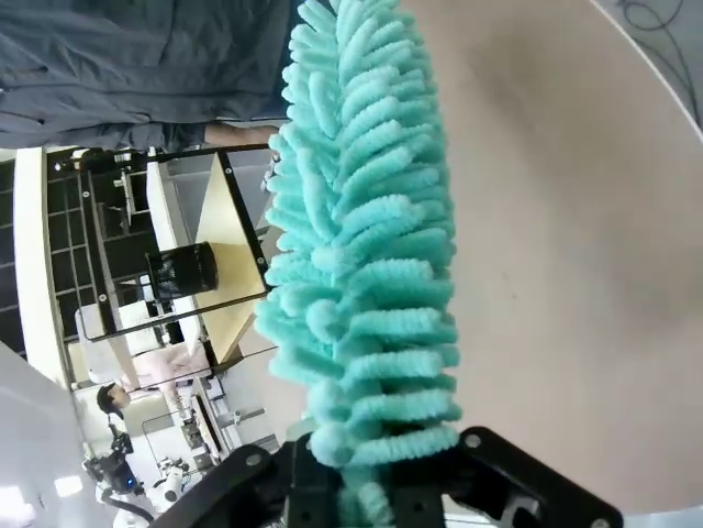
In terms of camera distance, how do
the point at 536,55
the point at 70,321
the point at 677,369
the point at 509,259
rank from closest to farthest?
the point at 677,369 < the point at 536,55 < the point at 509,259 < the point at 70,321

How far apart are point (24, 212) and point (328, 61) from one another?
6887 millimetres

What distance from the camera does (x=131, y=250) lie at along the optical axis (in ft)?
18.389

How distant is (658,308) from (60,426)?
5.492m

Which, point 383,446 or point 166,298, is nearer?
point 383,446

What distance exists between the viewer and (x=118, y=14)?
1.328 feet

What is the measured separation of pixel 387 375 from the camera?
3.81 inches

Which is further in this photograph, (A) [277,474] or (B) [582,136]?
(B) [582,136]

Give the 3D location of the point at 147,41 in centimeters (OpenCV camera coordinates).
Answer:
(-30.0, -33.8, 45.6)

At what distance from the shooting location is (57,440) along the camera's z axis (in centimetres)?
340.7

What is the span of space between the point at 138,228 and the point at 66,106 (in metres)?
6.085

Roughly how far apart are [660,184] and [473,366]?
10.84 inches

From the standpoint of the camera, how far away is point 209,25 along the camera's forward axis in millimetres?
490

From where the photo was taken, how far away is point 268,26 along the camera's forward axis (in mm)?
543

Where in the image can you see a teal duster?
(364, 243)

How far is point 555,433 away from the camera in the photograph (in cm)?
34.0

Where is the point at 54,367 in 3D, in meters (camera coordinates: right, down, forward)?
(-4.172, 1.339, 4.314)

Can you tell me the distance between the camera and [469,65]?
333 millimetres
